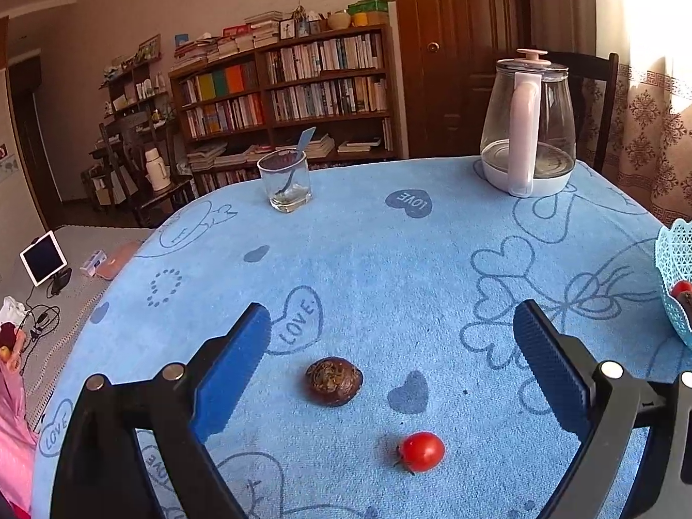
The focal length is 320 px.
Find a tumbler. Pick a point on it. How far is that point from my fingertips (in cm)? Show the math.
Where the fingertips would meet: pixel (391, 297), depth ≈ 13.1 cm
Tumbler: pixel (285, 180), depth ≈ 43.1 cm
Ahead = object depth − fingertip depth = 43.1 − 13.1 = 30.0 cm
Right of the fingertips ≈ -15.0 cm
Down from the fingertips ≈ -8.4 cm
Distance = √(ahead² + right² + down²) = √(30.0² + (-15.0)² + (-8.4)²) = 34.6 cm
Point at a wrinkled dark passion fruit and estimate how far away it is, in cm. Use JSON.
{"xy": [334, 381], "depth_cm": 19.8}
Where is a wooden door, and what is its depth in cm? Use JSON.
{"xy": [453, 19], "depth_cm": 165.9}
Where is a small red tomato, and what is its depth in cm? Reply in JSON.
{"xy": [422, 450], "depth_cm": 15.0}
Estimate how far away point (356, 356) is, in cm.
24.0
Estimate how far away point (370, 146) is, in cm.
196.2
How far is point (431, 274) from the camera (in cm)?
31.4
